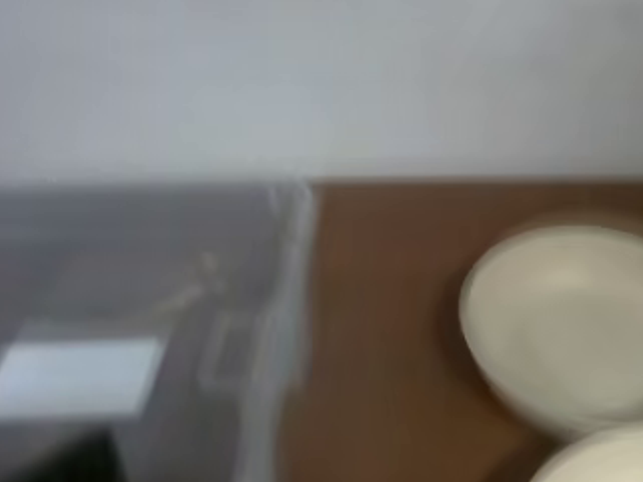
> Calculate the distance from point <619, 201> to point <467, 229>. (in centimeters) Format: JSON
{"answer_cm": 17}
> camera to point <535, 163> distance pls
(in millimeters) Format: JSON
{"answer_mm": 672}
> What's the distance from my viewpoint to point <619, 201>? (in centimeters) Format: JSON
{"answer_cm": 63}
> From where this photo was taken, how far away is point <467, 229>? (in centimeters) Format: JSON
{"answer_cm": 62}
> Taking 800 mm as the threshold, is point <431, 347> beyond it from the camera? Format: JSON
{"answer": false}
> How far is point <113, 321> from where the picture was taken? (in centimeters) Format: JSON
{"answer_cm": 58}
